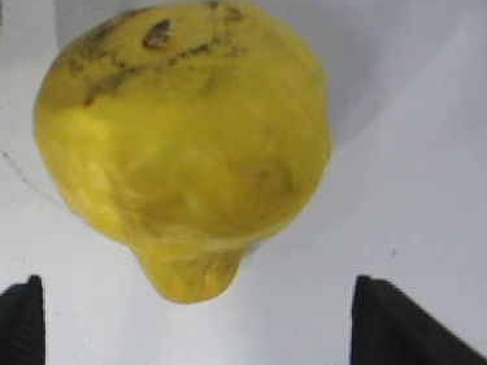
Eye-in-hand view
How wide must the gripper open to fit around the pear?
6.6 cm
